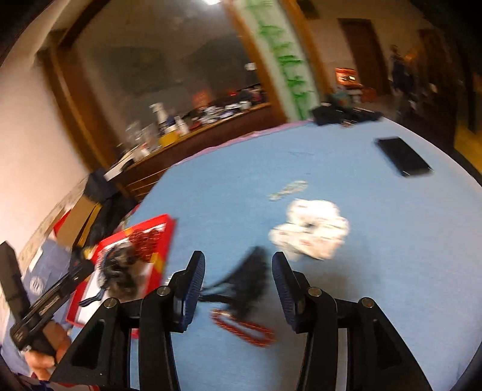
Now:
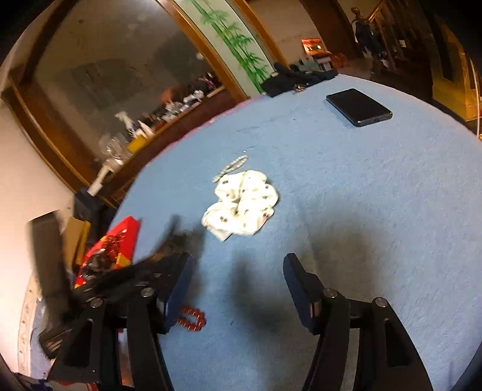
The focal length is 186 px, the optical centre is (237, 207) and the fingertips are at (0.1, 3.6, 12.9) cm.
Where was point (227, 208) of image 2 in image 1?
[305, 232]
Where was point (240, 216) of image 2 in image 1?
[314, 242]
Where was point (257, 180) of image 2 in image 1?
[332, 211]
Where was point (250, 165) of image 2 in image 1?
[309, 192]
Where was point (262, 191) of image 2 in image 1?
[337, 222]
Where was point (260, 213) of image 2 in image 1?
[334, 242]
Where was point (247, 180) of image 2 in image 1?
[322, 209]
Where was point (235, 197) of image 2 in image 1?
[310, 222]
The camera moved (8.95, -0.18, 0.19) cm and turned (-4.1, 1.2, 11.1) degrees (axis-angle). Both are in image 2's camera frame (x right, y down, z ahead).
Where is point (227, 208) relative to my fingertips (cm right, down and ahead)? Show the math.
Match in image 1: (305, 232)
Lens distortion: small
With the camera's turn undone = (305, 232) rotated by (4.1, -1.2, -11.1) degrees = (303, 206)
Disparity in x = 303 - 227 = 76 px
Pixels from centre = 303 - 237 = 66 px
Depth = (focal length * move right - pixels from centre * move ahead) / disparity = (186 * 8.95 - 66 * 0.19) / 76 = (1664.7 - 12.54) / 76 = 1652.16 / 76 = 21.7 cm
Right of the camera = (x - centre x) * depth / focal length = (227 - 237) * 21.7 / 186 = -1.2 cm
Down from the camera = (y - centre y) * depth / focal length = (208 - 207) * 21.7 / 186 = 0.1 cm
Offset = (right, down, depth) - fingertips = (-1.2, 0.1, 21.7) - (0.1, 3.6, 12.9) = (-1.3, -3.5, 8.8) cm
Between the fingers? no
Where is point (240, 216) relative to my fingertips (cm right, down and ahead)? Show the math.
Match in image 1: (314, 242)
Lens distortion: too large to triangulate
Estimated depth ≈ 20.0 cm
Right of the camera = (x - centre x) * depth / focal length = (240 - 237) * 20.0 / 186 = 0.3 cm
Down from the camera = (y - centre y) * depth / focal length = (216 - 207) * 20.0 / 186 = 1.0 cm
Offset = (right, down, depth) - fingertips = (0.3, 1.0, 20.0) - (0.1, 3.6, 12.9) = (0.2, -2.6, 7.1) cm
Between the fingers? no
